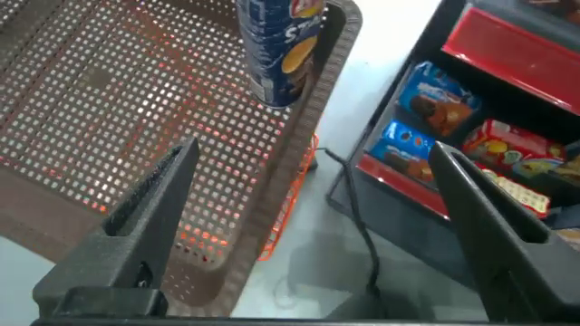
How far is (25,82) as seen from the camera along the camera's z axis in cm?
35.6

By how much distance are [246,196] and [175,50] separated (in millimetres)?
212

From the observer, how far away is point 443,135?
0.67 meters

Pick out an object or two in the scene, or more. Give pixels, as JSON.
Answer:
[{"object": "can", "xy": [281, 50]}]

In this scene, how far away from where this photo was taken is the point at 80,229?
316 mm

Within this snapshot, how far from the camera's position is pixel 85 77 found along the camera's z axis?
361 mm

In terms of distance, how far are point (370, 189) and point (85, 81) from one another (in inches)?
37.17

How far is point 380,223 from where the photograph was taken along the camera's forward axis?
107.6 centimetres

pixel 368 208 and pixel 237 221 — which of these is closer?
pixel 237 221

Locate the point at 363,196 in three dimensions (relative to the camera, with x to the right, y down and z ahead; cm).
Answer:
(27.6, 11.2, 109.7)

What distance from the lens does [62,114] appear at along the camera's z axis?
34.8cm

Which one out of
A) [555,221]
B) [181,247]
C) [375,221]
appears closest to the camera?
[181,247]

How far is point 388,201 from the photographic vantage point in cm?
109.3

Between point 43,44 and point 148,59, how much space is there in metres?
0.13

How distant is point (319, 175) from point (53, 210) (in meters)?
0.93

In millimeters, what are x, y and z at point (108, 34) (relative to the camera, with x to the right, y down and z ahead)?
(-236, -172, 382)

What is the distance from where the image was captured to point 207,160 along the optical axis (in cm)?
34.0

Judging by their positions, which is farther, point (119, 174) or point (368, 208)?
point (368, 208)
